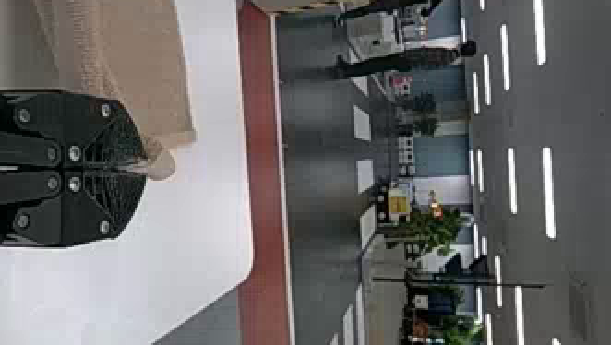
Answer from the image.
point (x=530, y=155) z distance from camera (metres): 6.66
distance camera to point (x=554, y=165) (metres): 5.51
closer to viewer point (x=606, y=24) vs point (x=381, y=246): point (x=606, y=24)
